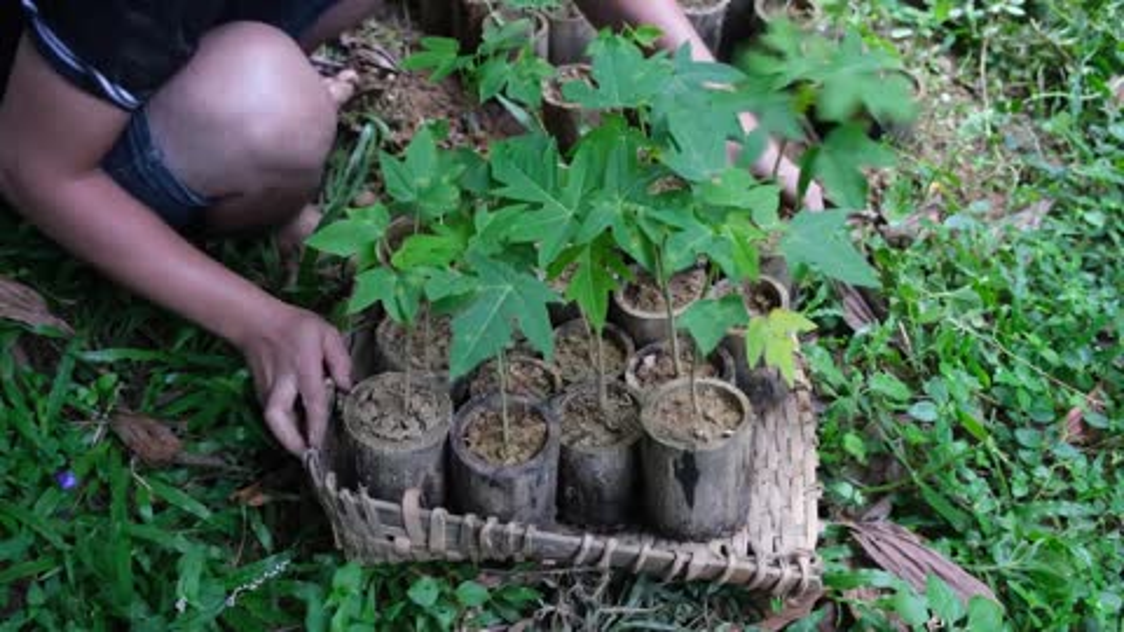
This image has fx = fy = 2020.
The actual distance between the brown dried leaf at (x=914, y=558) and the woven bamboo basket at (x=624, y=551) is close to 0.26 metres.
